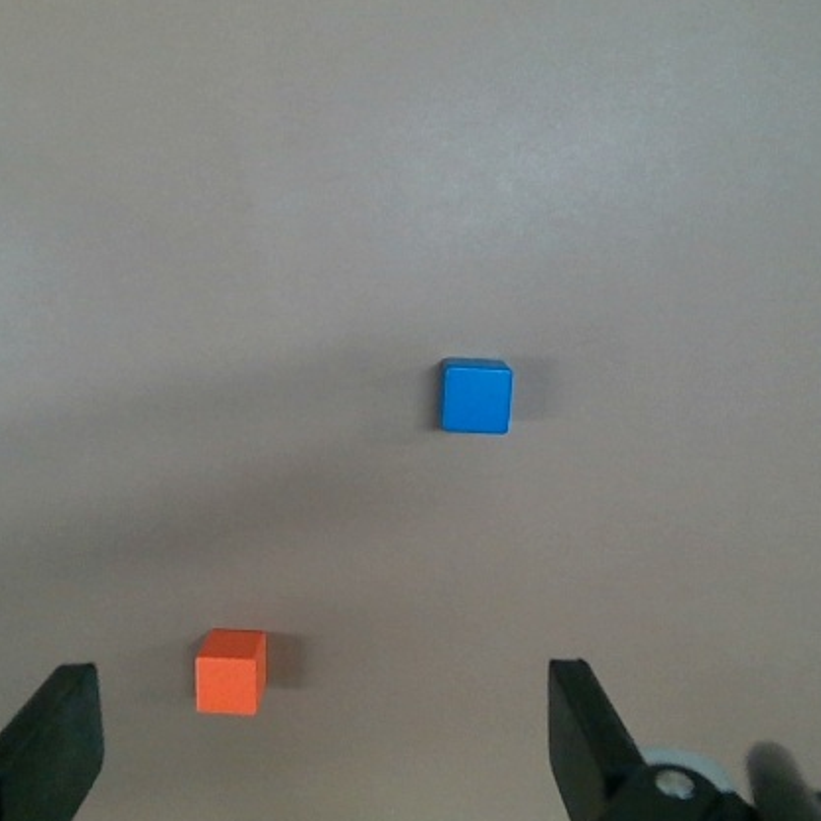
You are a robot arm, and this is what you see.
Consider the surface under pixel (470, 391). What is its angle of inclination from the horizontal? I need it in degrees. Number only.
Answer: 6
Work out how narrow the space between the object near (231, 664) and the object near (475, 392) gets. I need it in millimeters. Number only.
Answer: 242
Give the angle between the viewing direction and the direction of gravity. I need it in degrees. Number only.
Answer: 12
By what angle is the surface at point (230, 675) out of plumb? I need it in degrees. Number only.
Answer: 85
